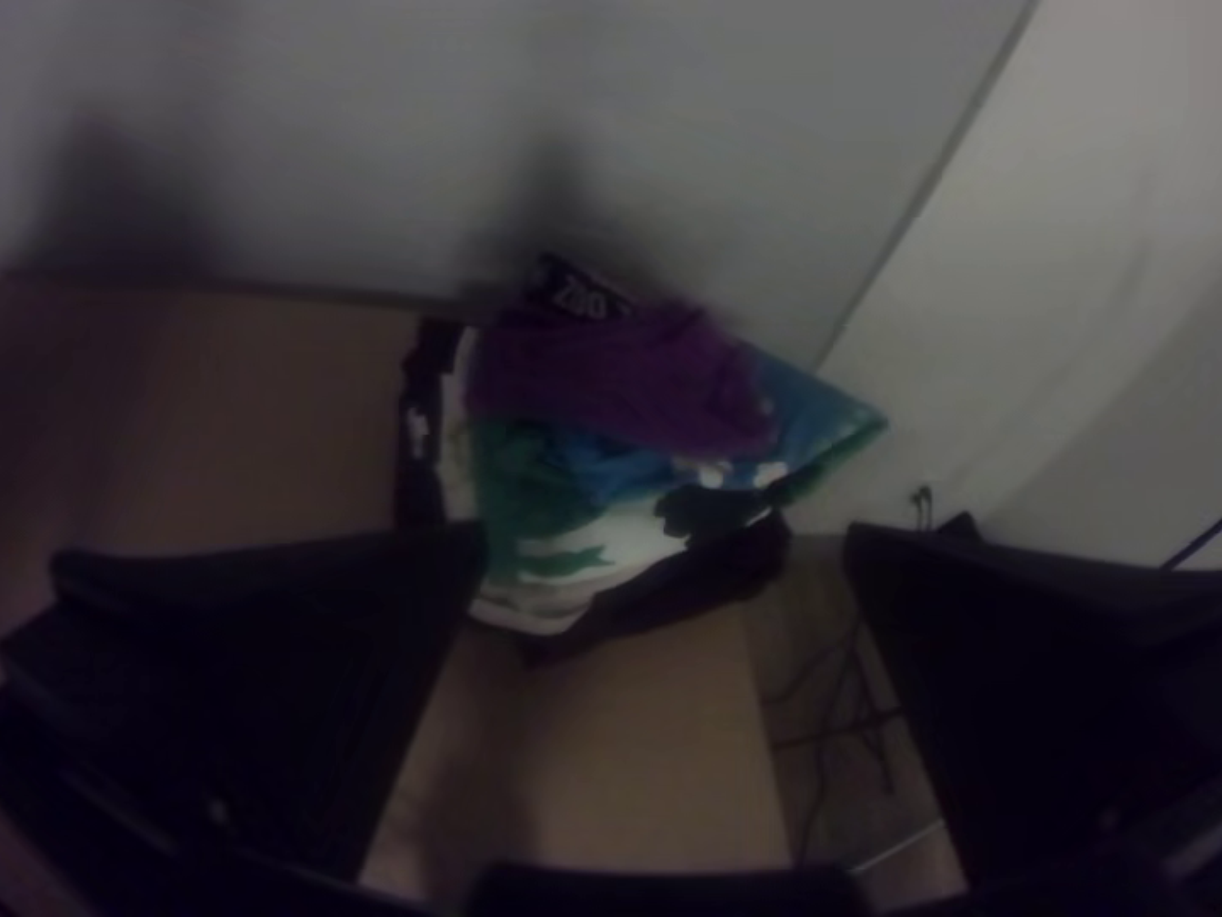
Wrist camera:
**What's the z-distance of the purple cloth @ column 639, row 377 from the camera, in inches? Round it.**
15 in

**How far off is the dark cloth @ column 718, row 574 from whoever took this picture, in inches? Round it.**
17 in

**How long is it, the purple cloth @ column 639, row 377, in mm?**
197 mm

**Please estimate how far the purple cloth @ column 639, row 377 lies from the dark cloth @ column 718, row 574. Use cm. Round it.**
17 cm

